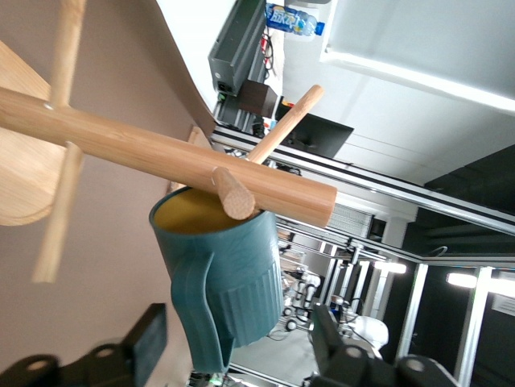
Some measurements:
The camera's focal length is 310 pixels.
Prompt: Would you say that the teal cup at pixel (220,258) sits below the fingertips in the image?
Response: no

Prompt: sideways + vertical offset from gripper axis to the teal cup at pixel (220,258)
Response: 11 millimeters to the left, then 28 millimeters up

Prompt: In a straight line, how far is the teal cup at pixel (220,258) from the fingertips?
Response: 31 millimeters

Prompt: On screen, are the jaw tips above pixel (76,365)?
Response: yes

